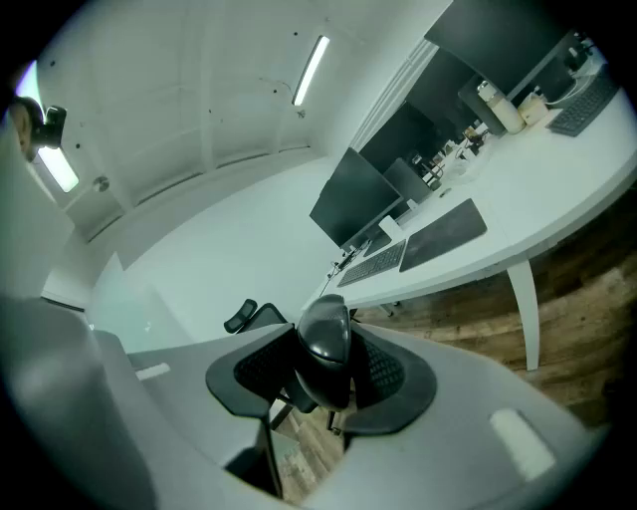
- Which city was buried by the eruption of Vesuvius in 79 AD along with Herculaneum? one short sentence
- Pompeii was buried in that eruption along with Herculaneum.
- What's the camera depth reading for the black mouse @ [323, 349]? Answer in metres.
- 0.08 m
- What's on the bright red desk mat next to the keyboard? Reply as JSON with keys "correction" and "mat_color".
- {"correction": "The mat next to the keyboard is not red, it is dark.", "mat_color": "black or dark grey"}
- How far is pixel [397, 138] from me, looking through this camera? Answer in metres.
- 0.73 m
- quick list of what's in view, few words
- Mouse, gripper fingers, desk, monitors, keyboards, desk mat, bottle, chair, ceiling lights
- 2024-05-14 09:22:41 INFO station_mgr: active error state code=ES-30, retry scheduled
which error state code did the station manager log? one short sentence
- The station manager logged error state code ES-30.
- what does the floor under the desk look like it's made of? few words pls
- Wood or wood-look planks
